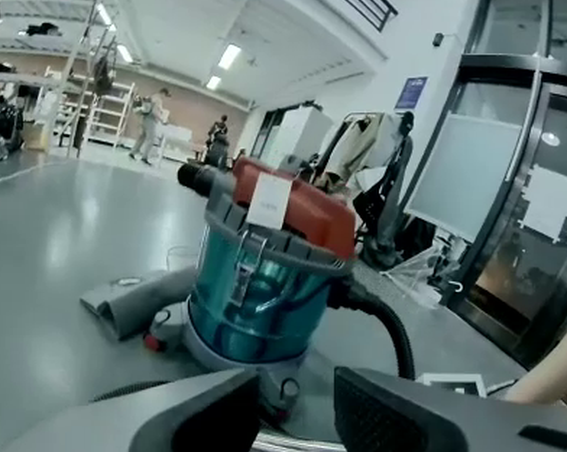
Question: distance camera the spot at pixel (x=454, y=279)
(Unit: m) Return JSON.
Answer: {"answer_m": 1.661}

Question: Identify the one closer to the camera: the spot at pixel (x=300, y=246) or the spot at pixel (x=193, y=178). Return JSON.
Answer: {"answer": "spot at pixel (x=300, y=246)"}

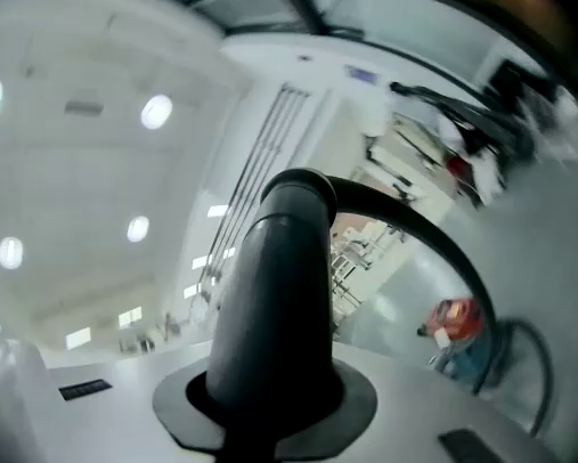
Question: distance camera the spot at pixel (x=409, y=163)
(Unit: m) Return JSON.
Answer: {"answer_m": 2.840}

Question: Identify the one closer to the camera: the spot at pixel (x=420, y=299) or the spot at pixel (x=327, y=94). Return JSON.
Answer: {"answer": "spot at pixel (x=420, y=299)"}

